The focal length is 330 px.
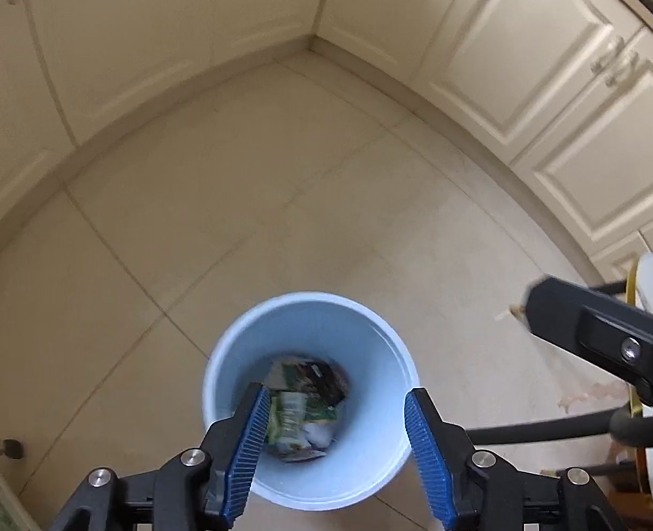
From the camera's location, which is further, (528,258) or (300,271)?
(528,258)

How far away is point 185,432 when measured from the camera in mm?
585

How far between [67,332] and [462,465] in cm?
82.0

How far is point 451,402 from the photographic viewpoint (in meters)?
0.725

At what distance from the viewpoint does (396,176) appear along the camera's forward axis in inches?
38.62

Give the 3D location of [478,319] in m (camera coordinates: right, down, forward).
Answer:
(0.407, 0.137, 0.840)

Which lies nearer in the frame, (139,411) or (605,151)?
(139,411)

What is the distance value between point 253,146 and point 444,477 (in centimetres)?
95.8

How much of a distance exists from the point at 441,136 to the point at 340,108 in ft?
1.278

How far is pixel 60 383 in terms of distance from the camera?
54.7cm

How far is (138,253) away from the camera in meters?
0.712

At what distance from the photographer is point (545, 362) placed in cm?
83.7

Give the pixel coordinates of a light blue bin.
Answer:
[232, 352]

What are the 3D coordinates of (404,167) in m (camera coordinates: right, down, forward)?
(0.239, -0.309, 1.010)

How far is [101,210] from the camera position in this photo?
728mm

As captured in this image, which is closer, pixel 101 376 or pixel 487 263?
pixel 101 376

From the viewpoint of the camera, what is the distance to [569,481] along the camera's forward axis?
0.173ft

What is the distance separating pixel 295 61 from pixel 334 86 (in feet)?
0.653
